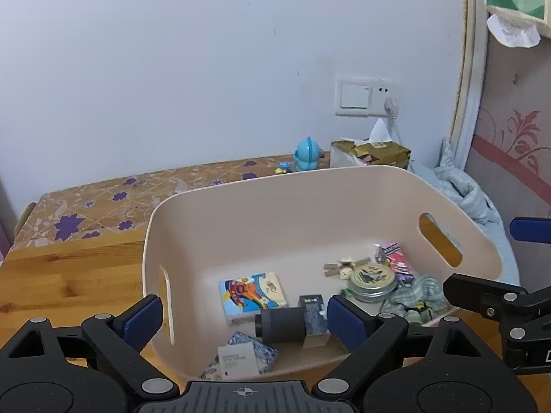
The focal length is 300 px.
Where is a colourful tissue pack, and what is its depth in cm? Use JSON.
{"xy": [253, 292], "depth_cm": 31.0}
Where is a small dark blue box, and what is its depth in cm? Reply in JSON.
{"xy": [313, 314], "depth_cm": 27.7}
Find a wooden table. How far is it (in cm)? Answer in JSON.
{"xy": [63, 278], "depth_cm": 36.5}
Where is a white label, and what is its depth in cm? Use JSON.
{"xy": [243, 360], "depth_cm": 23.1}
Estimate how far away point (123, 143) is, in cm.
55.6
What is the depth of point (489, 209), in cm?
53.7
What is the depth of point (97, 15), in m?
0.388
